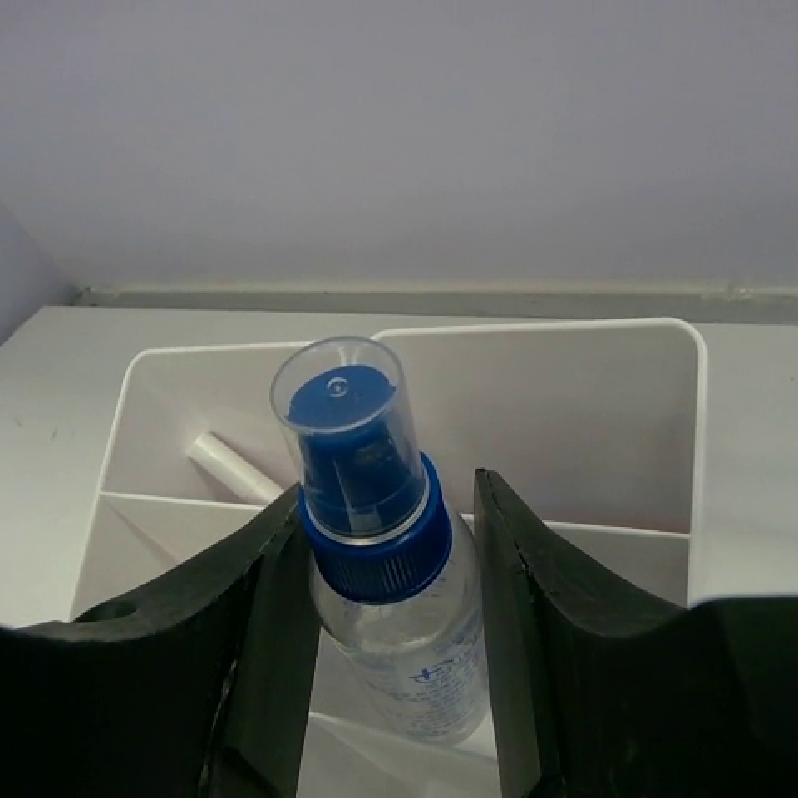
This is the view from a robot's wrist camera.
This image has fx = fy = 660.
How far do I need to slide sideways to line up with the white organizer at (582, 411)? Close to 5.1 cm to the right.
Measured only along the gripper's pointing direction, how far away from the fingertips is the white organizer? Close to 3.8 cm.
